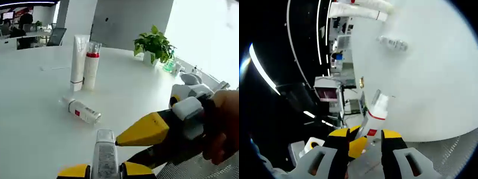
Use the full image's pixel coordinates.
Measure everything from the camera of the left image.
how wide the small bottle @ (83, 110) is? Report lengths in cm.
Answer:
Roughly 3.5 cm
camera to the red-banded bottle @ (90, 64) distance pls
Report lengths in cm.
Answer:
Roughly 37.5 cm
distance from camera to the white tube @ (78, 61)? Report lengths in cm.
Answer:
Roughly 33.9 cm
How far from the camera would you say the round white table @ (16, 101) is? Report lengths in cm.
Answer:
Roughly 29.7 cm
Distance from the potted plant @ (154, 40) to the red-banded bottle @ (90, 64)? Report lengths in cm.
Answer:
Roughly 81.8 cm
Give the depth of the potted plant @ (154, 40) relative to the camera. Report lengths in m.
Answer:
Roughly 0.888 m
